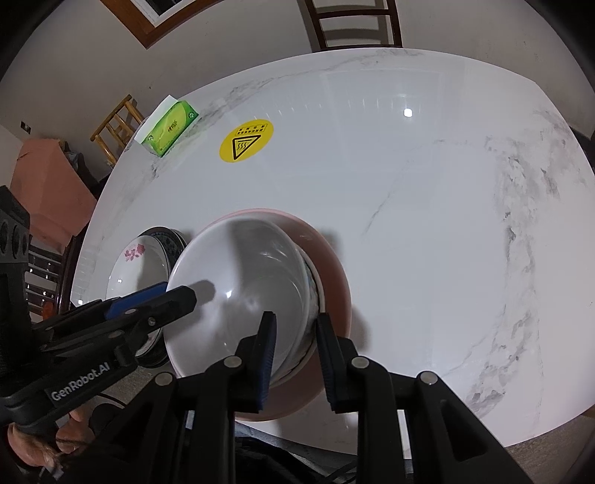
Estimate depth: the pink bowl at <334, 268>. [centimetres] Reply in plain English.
The estimated depth of the pink bowl at <334, 268> from the camera is 13.0 centimetres.

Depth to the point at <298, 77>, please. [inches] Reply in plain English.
Looking through the camera, the point at <298, 77> is about 14.0 inches away.

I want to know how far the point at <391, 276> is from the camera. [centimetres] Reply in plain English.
Measured from the camera, the point at <391, 276> is 19.7 centimetres away.

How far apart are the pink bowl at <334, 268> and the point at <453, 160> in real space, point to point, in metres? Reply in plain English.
The Euclidean distance from the pink bowl at <334, 268> to the point at <453, 160> measures 0.222 metres.

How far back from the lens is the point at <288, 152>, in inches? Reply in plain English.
The point at <288, 152> sits 11.3 inches from the camera.

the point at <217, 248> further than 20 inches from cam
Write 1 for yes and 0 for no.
0

